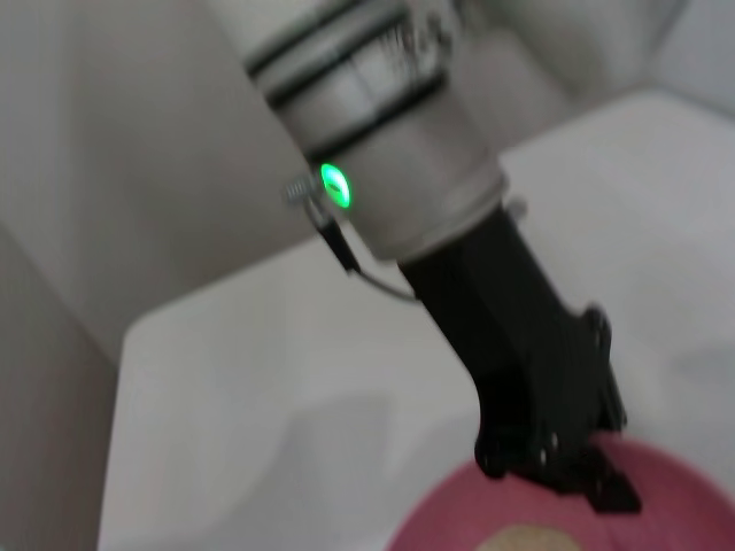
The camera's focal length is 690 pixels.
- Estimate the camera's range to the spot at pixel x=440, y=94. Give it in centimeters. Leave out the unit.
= 23.3
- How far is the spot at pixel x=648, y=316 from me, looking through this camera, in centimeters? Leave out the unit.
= 42.7
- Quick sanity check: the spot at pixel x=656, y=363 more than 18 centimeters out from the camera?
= yes
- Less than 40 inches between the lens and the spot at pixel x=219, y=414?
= yes
